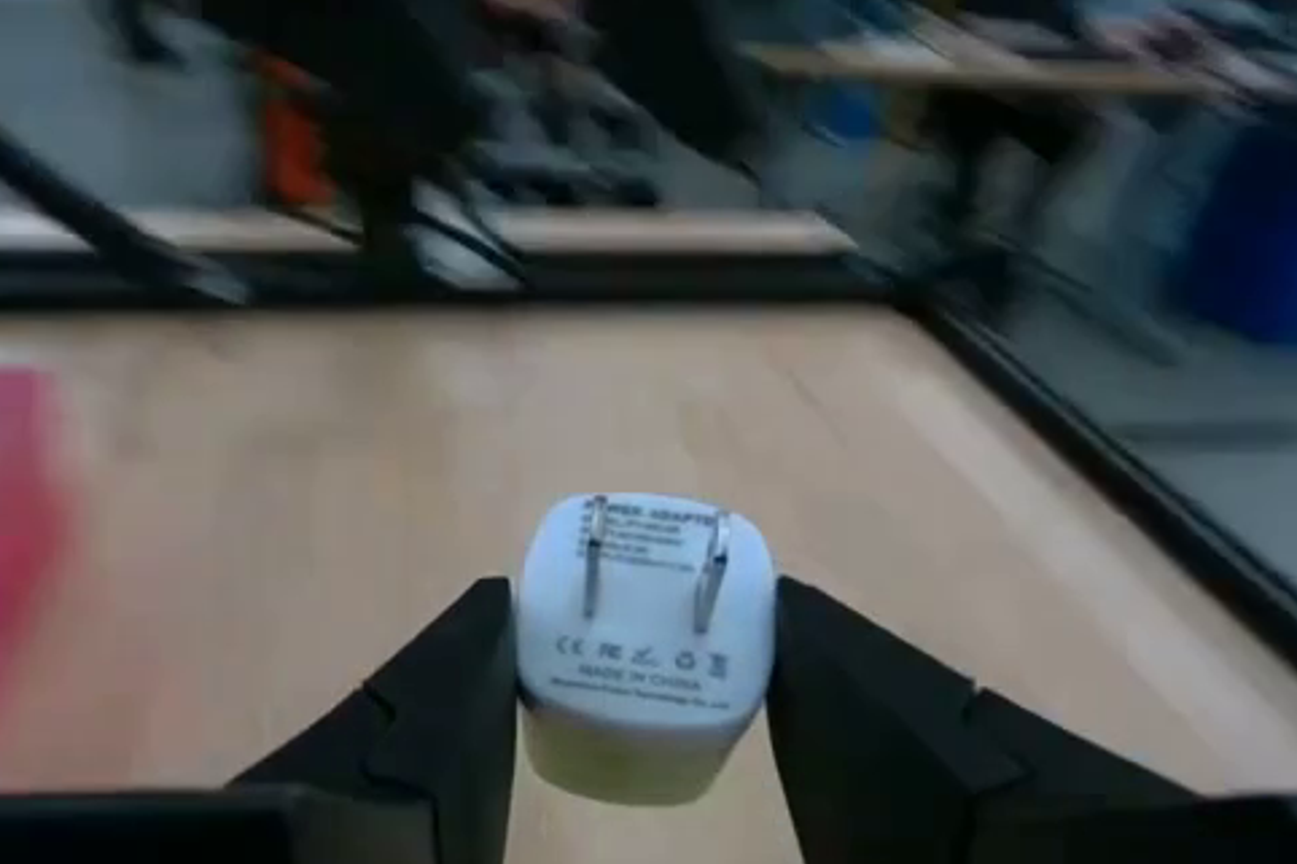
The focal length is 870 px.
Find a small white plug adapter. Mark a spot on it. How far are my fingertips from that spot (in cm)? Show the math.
Where the fingertips would meet: at (635, 614), depth ≈ 10.9 cm
Small white plug adapter: at (644, 639), depth ≈ 9.0 cm
Forward = object depth − fingertip depth = 9.0 − 10.9 = -1.9 cm
Right of the fingertips ≈ -0.1 cm
Down from the fingertips ≈ -0.1 cm
Total distance = √(forward² + right² + down²) = √((-1.9)² + (-0.1)² + (-0.1)²) = 1.9 cm
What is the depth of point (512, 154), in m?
2.090
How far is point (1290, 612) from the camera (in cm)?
34.9
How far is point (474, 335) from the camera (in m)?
0.541
